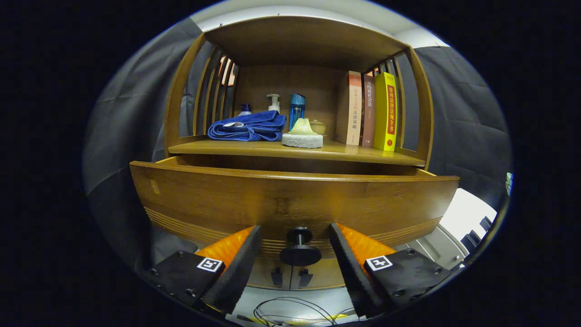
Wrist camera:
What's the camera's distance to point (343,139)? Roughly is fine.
Approx. 0.44 m
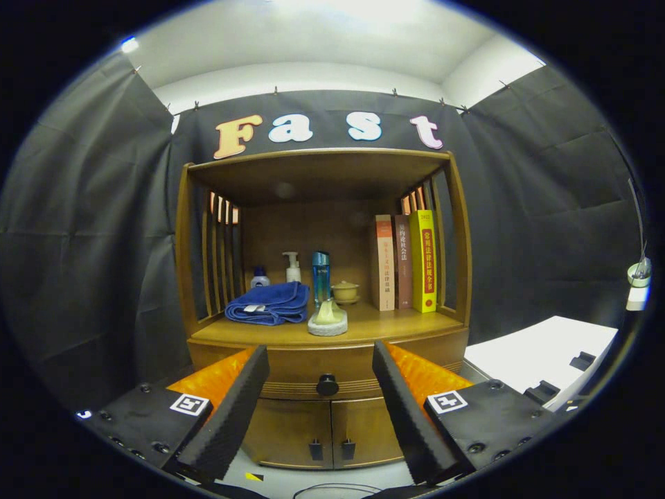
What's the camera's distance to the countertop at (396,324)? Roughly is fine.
Approx. 0.43 m
